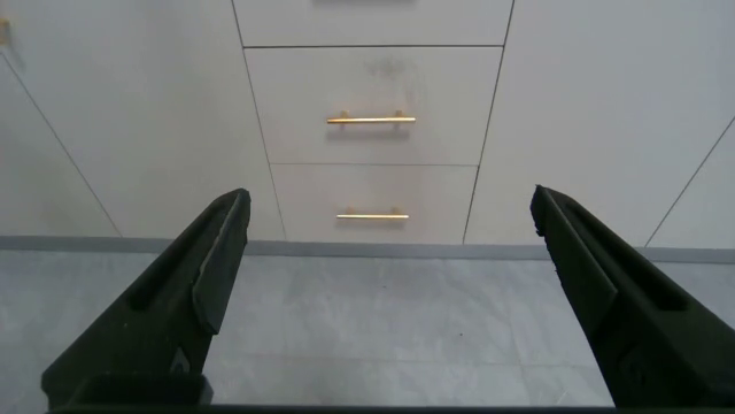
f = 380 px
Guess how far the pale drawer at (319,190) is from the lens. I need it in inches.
Around 31.5 in.
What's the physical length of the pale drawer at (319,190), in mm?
414 mm, roughly.
